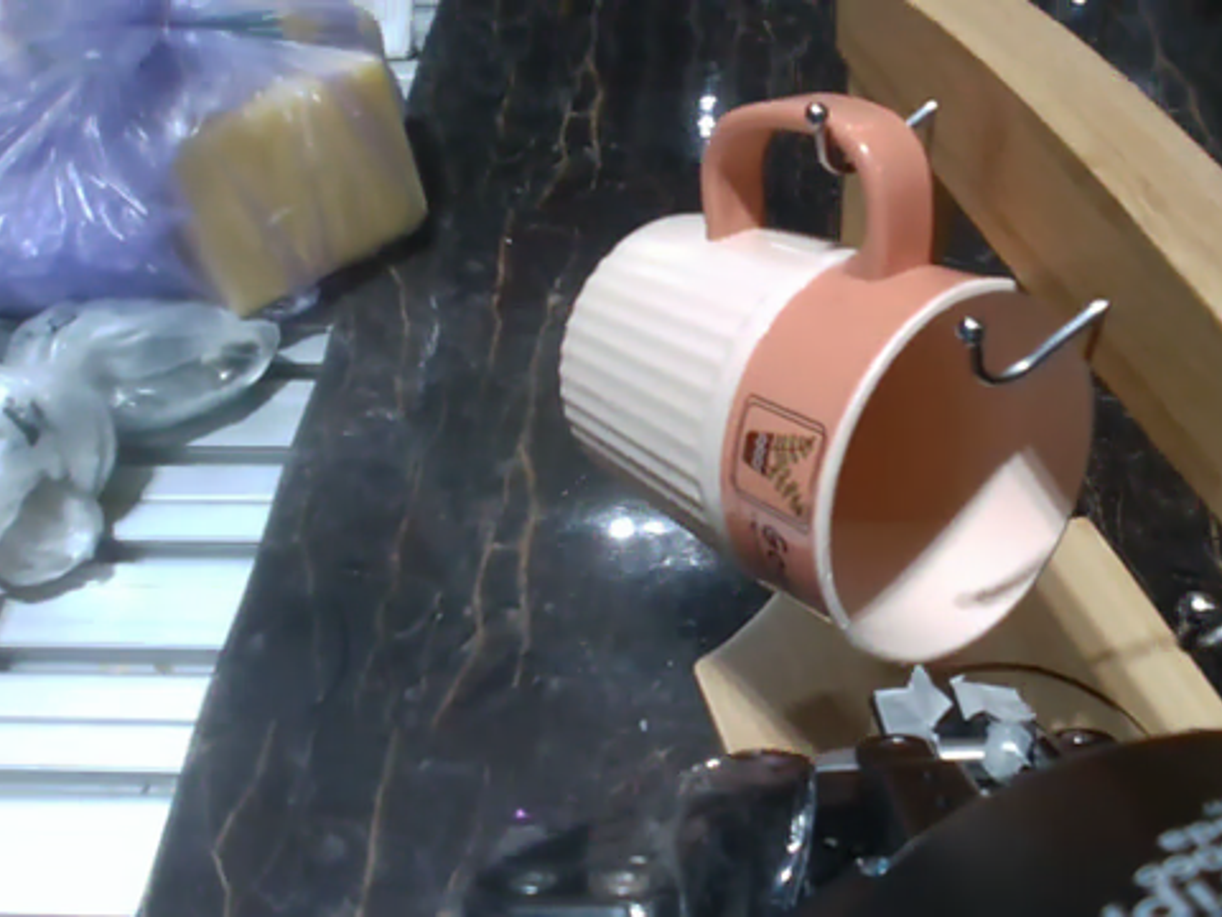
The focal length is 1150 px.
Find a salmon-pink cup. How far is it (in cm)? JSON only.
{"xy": [772, 393], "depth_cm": 22.8}
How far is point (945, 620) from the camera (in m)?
0.26
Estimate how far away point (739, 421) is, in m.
0.23
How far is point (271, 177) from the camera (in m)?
0.44
